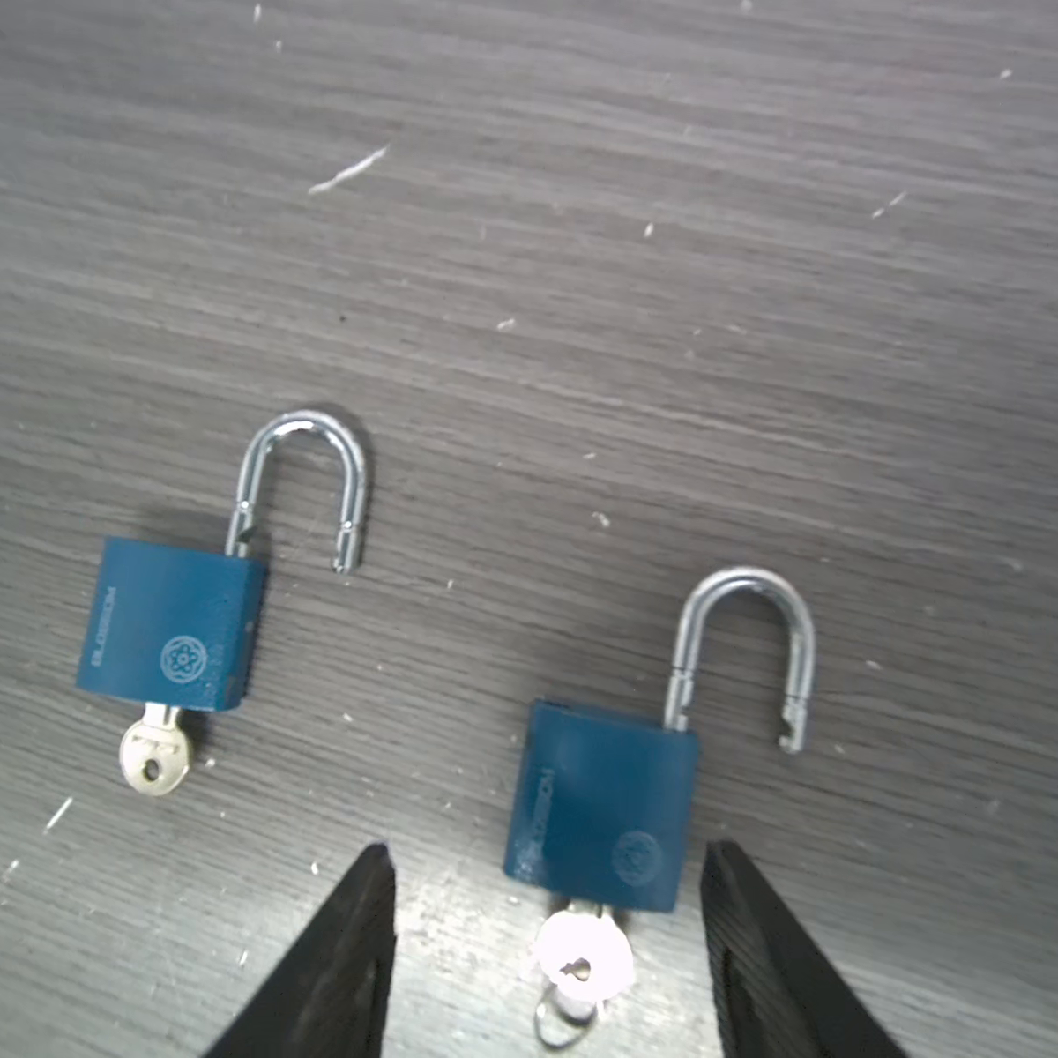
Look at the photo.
When the silver key at (152, 747) and the steel shackle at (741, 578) are slid together sideways, which edge of the steel shackle makes contact, left or right? left
Would you need to add to the steel shackle's x-coordinate to reach the centre's x? no
Suppose you tipped the photo onto its side so its top edge faced right. Which of the silver key at (152, 747) or the steel shackle would sit nearer the right edge? the steel shackle
If objects in the photo were listed from top to bottom, which of the silver key at (152, 747) or the steel shackle would come later? the silver key
